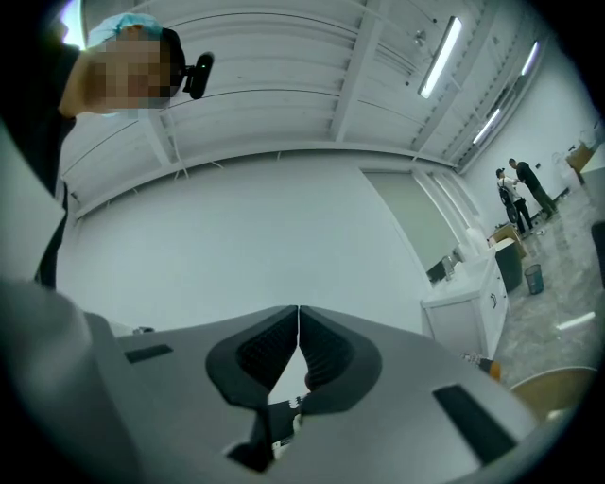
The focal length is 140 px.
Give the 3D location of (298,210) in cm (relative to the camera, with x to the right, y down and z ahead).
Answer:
(-2.9, -22.5, 121.5)

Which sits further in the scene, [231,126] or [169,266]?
[231,126]

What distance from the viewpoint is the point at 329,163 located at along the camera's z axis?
1641 mm

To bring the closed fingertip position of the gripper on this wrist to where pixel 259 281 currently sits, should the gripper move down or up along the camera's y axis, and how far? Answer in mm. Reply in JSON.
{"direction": "down", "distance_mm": 241}

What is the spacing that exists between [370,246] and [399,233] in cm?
43.0

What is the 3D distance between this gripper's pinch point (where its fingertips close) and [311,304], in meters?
0.860

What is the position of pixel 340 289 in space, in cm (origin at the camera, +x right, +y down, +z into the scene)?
(27.2, 37.0, 94.6)

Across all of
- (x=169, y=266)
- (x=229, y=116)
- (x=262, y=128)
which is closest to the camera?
(x=169, y=266)

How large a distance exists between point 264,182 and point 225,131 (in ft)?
2.377

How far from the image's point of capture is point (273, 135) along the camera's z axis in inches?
56.59

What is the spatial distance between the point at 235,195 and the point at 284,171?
56.9 centimetres

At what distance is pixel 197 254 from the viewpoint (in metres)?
0.916

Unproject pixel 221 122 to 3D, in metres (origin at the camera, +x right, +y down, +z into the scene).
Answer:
(-0.797, -1.139, 1.096)

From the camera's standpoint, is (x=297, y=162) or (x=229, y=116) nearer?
(x=229, y=116)

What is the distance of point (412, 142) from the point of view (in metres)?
2.054

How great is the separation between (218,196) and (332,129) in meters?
1.517

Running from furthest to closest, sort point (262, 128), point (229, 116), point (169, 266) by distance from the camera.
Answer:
point (262, 128) → point (229, 116) → point (169, 266)

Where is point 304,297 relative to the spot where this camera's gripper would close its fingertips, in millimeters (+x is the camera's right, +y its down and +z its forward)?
(28, 342, 785)

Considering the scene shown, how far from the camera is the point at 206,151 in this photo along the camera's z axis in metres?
1.229

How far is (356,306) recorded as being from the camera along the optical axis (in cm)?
90.3

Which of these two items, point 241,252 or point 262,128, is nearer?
point 241,252

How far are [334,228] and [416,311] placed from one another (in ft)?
3.283

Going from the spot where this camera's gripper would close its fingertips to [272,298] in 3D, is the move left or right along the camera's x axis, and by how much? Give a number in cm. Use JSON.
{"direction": "left", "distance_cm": 17.7}

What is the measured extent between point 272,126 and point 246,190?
811 millimetres

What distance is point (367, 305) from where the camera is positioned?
914 mm

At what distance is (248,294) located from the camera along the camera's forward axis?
0.850 metres

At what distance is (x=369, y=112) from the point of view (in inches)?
56.38
